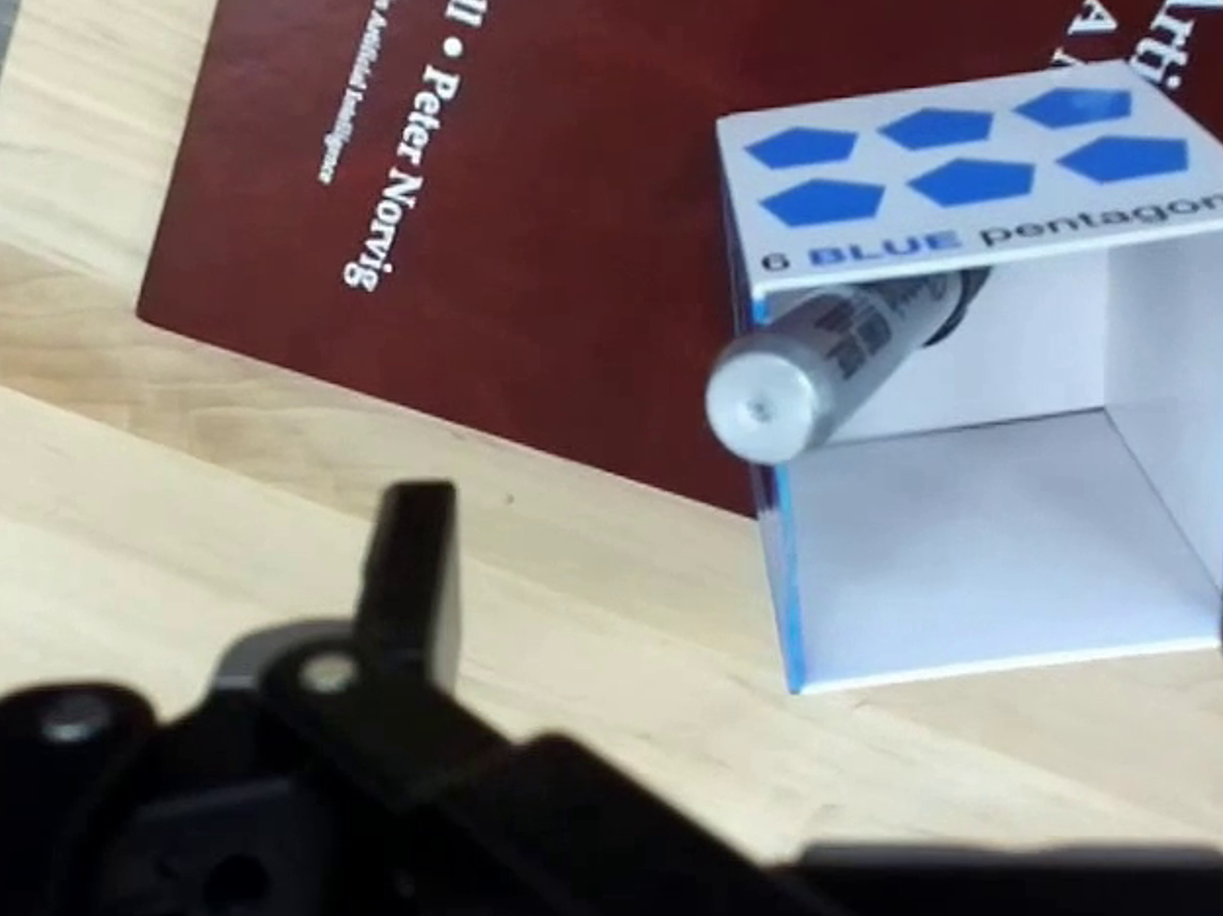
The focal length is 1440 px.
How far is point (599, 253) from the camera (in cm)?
34.0
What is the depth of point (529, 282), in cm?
34.4
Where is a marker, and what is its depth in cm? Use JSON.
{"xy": [811, 365], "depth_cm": 21.3}
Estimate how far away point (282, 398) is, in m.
0.399
